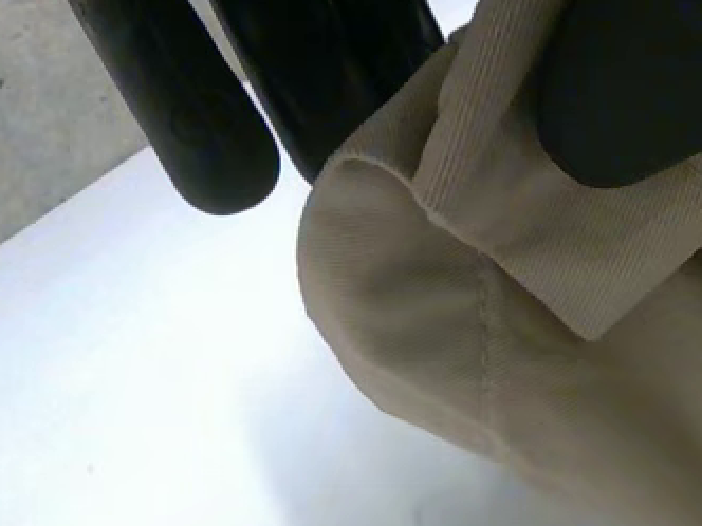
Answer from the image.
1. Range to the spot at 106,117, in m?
0.667 m, roughly.
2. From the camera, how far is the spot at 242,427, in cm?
Approximately 30.3 cm.
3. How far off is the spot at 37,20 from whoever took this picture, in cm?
The camera is 62.6 cm from the spot at 37,20.
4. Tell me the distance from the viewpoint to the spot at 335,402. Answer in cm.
Looks like 28.7 cm.
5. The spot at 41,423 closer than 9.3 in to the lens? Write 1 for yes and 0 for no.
0
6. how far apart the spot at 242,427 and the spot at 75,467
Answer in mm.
approx 80 mm
